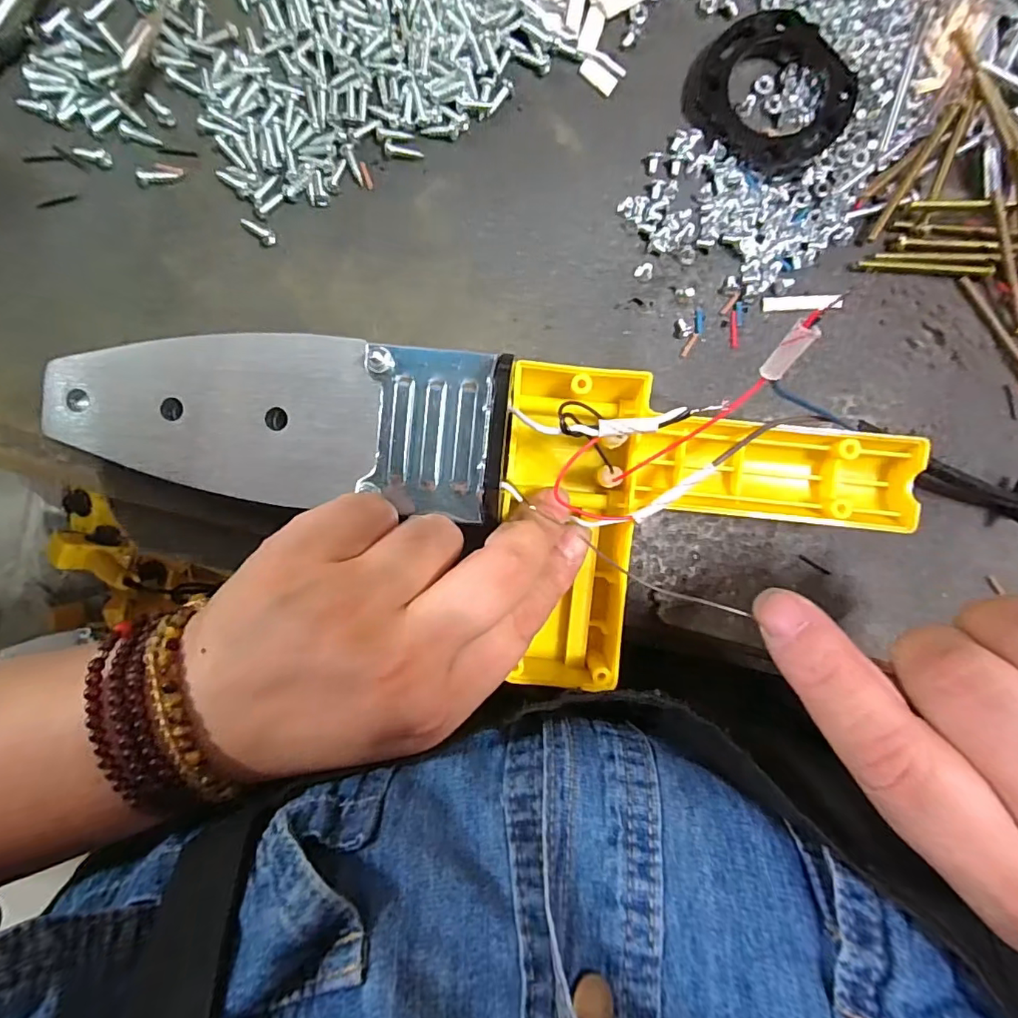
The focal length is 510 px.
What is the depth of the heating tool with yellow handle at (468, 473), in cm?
18.3
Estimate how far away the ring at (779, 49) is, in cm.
19.5
